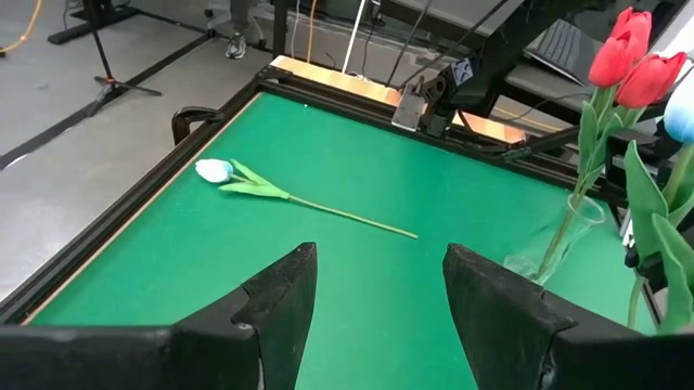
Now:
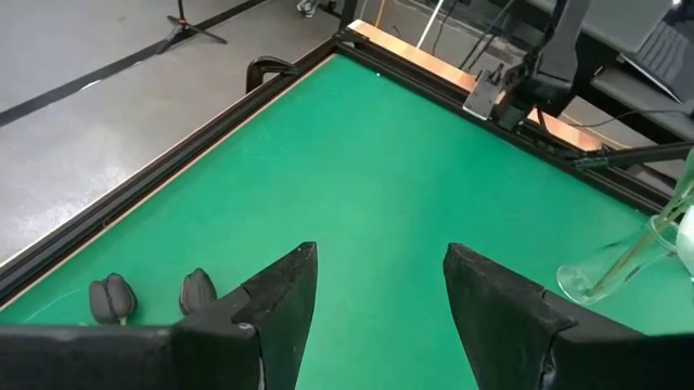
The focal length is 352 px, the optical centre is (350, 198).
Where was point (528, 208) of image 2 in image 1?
[468, 207]
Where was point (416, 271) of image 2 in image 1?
[369, 291]
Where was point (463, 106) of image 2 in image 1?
[392, 122]
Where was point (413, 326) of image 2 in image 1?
[374, 347]
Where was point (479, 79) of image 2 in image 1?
[404, 94]
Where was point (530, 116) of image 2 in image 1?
[454, 120]
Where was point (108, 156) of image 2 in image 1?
[48, 231]
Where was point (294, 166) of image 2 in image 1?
[232, 210]
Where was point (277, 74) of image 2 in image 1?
[202, 122]
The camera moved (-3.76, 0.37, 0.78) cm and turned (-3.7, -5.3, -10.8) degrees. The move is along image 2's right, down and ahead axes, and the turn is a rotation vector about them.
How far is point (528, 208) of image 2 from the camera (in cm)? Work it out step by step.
Match in image 1: (468, 207)
Lens distortion: small
Without the rotation = (468, 207) rotated by (3.7, 5.3, 10.8) degrees = (503, 210)
Disparity in x = 503 − 528 = -25 px
Pixels from centre = 503 − 350 = 153 px
Depth = (focal length × move right − pixels from centre × move ahead) ÷ disparity = (352 × (-3.76) − 153 × 0.78) ÷ (-25) = (-1323.52 − 119.34) ÷ (-25) = -1442.86 ÷ (-25) = 57.7 cm
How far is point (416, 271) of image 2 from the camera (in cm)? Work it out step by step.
Match in image 1: (369, 291)
Lens distortion: small
Without the rotation = (369, 291) rotated by (3.7, 5.3, 10.8) degrees = (386, 273)
Disparity in x = 386 − 416 = -30 px
Pixels from centre = 386 − 350 = 36 px
Depth = (focal length × move right − pixels from centre × move ahead) ÷ disparity = (352 × (-3.76) − 36 × 0.78) ÷ (-30) = (-1323.52 − 28.08) ÷ (-30) = -1351.6 ÷ (-30) = 45.1 cm
